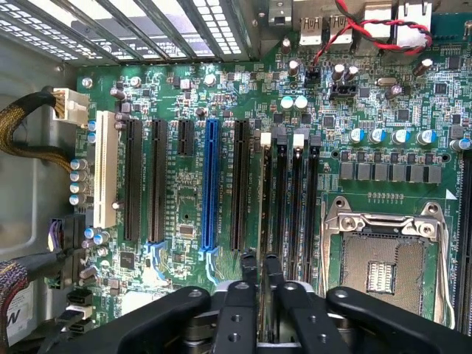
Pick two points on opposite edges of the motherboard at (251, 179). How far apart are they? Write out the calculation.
True size: about 26.8 cm
Edges: (74, 178), (461, 181)
Apparent size = sqrt((461 - 74)^2 + (181 - 178)^2) = 387 px
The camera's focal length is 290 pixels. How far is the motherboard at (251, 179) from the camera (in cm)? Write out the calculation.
Distance from the camera = focal length * true size / apparent size = 290 * 26.8 / 387 = 20.1 cm
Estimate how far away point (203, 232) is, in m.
0.203
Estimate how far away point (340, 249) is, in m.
0.192
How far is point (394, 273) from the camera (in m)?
0.186
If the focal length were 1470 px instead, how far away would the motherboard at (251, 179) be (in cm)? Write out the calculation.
Distance from the camera = focal length * true size / apparent size = 1470 * 26.8 / 387 = 101.8 cm
